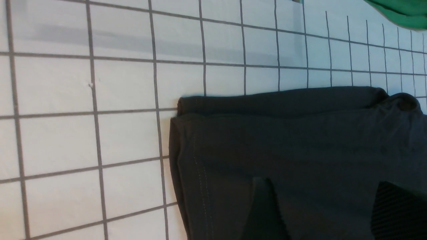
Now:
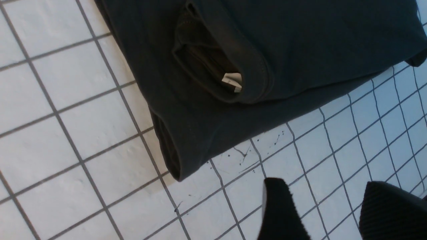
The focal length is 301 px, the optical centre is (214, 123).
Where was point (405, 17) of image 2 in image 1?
out of view
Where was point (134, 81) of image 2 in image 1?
out of view
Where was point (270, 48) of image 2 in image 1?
out of view
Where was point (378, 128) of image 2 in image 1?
out of view
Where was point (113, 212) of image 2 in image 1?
out of view
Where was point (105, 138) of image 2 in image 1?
out of view
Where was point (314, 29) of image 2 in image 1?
out of view
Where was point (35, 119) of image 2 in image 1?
out of view
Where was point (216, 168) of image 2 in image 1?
out of view
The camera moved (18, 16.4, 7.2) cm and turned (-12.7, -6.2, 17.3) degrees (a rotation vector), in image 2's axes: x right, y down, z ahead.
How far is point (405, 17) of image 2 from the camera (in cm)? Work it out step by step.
Match in image 1: out of view, so can't triangulate
Estimated depth: about 34.8 cm
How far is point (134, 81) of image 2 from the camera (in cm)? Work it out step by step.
Match in image 1: out of view, so can't triangulate
Estimated depth: about 24.6 cm
